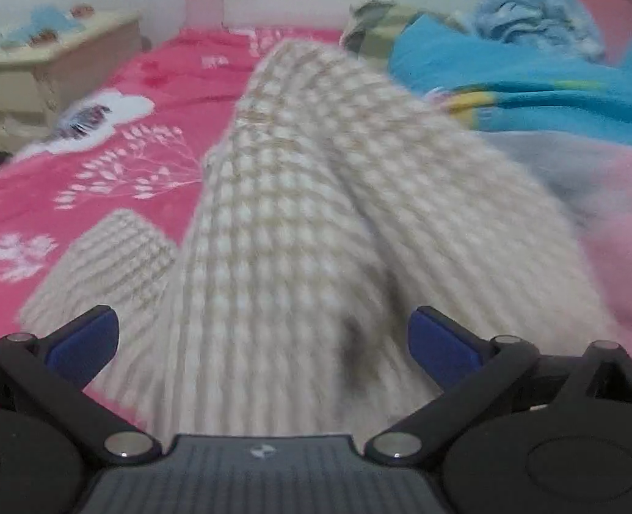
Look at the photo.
The surface at (335, 450) sits 61 mm from the camera.
Straight-line distance, the surface at (573, 376) to the surface at (422, 352): 56 mm.
Comparing the surface at (422, 352) and the surface at (573, 376), the more distant object is the surface at (422, 352).
